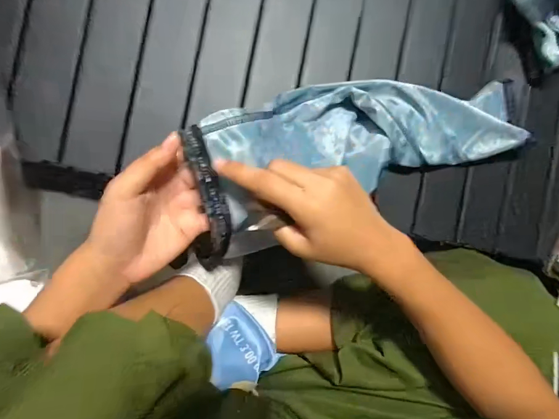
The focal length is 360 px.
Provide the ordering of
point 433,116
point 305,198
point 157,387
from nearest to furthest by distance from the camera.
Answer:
point 157,387 < point 305,198 < point 433,116

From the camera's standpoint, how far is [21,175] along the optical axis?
0.374 m

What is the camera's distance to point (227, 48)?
40.5cm

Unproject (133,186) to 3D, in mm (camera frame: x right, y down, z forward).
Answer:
(-104, -16, 257)

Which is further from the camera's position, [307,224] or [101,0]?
[101,0]

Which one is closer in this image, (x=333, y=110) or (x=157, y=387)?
(x=157, y=387)

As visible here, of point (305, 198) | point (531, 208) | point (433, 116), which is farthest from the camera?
point (531, 208)

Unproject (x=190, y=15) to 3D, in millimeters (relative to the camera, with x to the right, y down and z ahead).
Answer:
(-98, -214, 398)

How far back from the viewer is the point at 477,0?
450 millimetres

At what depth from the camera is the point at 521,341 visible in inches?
15.08

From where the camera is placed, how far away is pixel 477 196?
45.6 cm

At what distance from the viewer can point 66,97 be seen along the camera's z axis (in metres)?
0.382

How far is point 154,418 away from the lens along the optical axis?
198 mm

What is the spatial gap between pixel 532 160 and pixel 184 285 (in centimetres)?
46.0

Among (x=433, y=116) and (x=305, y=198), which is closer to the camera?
(x=305, y=198)

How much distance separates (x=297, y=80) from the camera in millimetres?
417

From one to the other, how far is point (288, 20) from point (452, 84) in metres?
0.218

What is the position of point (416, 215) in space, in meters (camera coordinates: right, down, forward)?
(0.170, 0.007, 0.441)

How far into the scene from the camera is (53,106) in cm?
37.8

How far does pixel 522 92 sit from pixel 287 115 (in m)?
0.323

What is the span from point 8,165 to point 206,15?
25.9 cm

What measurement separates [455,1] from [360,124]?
8.10 inches

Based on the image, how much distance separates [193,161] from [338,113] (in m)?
0.204
